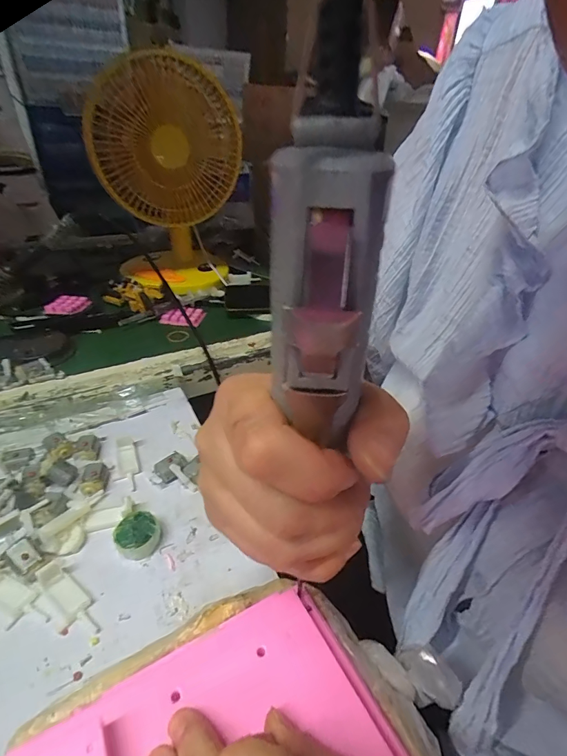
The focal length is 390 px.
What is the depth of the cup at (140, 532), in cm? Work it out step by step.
Edge pixels: (137, 509), (137, 560)
Physical size ≈ 4.0 cm
Size in the image = 560 - 509 = 51 px
Distance = focal length · physical size / size in the image = 390 · 4.0 / 51 = 30.6 cm
